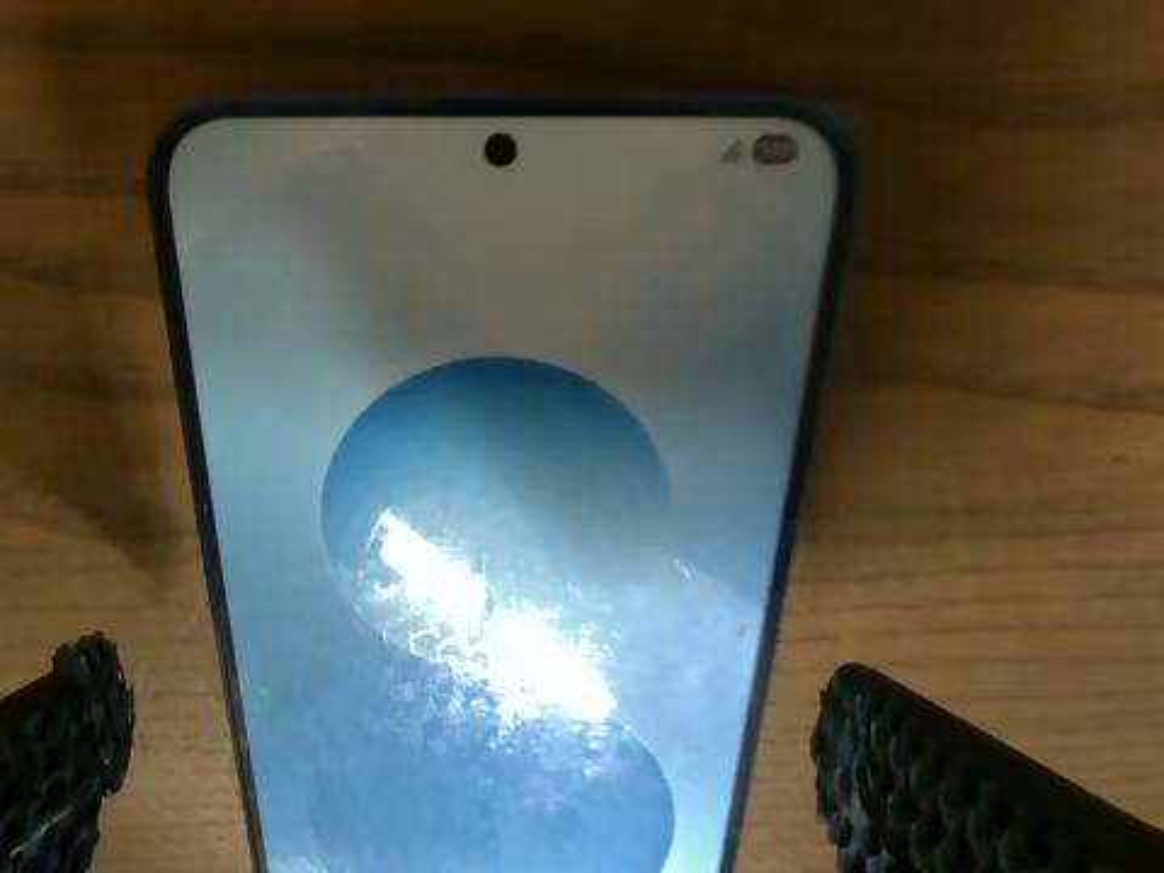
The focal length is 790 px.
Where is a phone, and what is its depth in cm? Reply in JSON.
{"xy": [500, 289], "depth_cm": 9.3}
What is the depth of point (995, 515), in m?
0.108
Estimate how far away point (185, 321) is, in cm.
9.4
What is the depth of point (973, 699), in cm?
12.1
